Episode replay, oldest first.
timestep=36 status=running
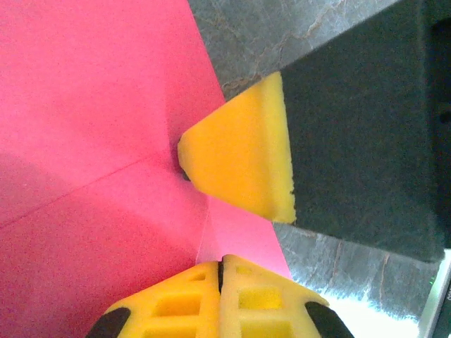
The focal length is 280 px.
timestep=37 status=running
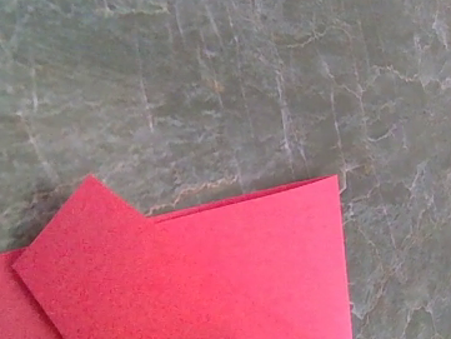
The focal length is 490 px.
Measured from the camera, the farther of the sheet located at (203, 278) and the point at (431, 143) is the point at (431, 143).
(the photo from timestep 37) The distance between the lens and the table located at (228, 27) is 10.1 cm.
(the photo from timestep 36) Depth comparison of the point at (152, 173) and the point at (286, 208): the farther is the point at (152, 173).
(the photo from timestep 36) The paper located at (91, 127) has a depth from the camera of 7.3 cm.
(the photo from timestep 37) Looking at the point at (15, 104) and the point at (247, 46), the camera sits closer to the point at (15, 104).
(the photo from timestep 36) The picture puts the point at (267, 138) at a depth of 6.2 cm.
